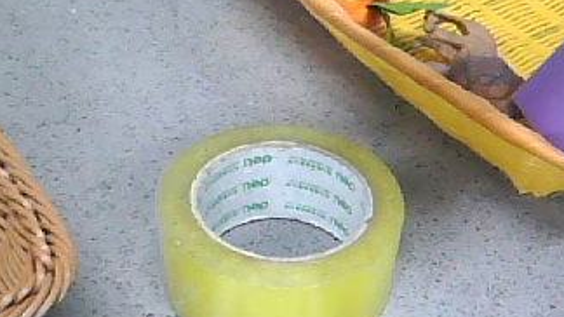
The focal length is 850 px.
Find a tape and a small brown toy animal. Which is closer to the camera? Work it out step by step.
Tape: at (272, 307), depth ≈ 35.5 cm
Small brown toy animal: at (474, 63), depth ≈ 49.1 cm
Depths: 35.5 < 49.1
Closer: tape
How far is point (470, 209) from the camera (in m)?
0.465
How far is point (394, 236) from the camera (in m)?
0.377
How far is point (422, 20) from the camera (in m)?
0.535
